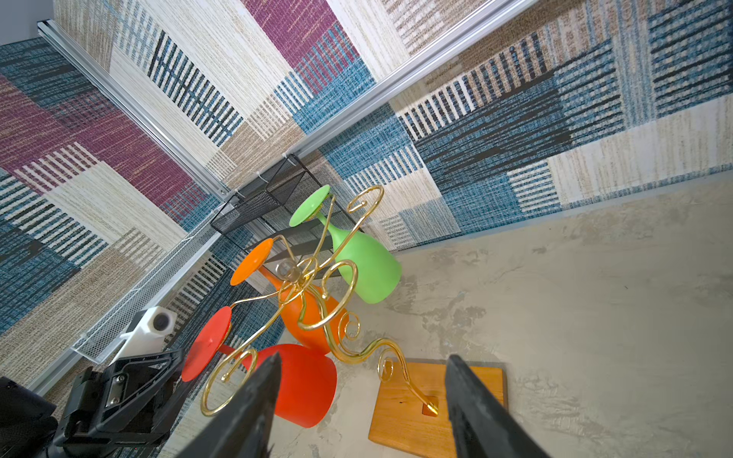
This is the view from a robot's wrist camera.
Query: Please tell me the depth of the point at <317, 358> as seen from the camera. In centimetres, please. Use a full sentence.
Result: The point at <317, 358> appears at a camera distance of 35.2 centimetres.
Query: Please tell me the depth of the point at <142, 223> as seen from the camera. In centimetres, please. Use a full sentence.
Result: The point at <142, 223> appears at a camera distance of 70.2 centimetres.
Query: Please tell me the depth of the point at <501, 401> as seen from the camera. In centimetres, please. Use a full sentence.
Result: The point at <501, 401> appears at a camera distance of 35.3 centimetres.
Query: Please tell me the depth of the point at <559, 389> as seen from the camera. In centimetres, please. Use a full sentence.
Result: The point at <559, 389> appears at a camera distance of 33.9 centimetres.
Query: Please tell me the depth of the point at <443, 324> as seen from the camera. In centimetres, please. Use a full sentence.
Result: The point at <443, 324> appears at a camera distance of 50.6 centimetres.
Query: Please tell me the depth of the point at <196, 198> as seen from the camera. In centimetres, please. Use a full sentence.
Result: The point at <196, 198> appears at a camera distance of 82.1 centimetres.
